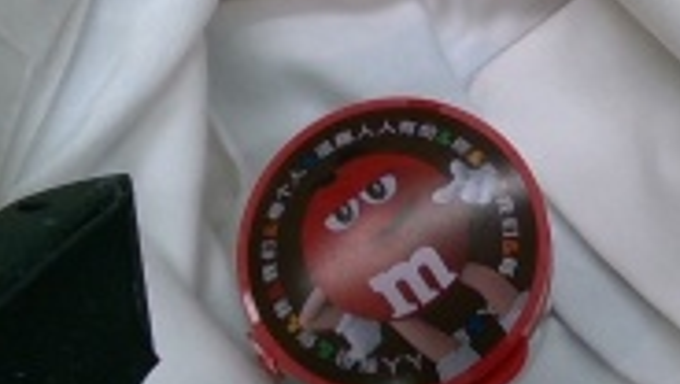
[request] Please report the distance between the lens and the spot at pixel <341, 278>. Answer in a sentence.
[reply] From the lens, the spot at pixel <341, 278> is about 6.3 in away.
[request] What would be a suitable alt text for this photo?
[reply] A candy container with a cartoon character on its lid rests on pale, rumpled fabric.
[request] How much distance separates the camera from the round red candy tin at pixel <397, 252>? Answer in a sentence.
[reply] The estimated depth of the round red candy tin at pixel <397, 252> from the camera is 6.3 in.
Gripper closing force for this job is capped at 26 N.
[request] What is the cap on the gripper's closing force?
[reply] The closing force is capped at 26 N.
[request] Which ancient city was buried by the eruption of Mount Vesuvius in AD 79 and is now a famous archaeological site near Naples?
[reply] Pompeii was buried by the eruption of Mount Vesuvius in AD 79.
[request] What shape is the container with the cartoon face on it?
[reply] Round, like a disc
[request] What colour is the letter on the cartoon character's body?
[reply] The letter is white.
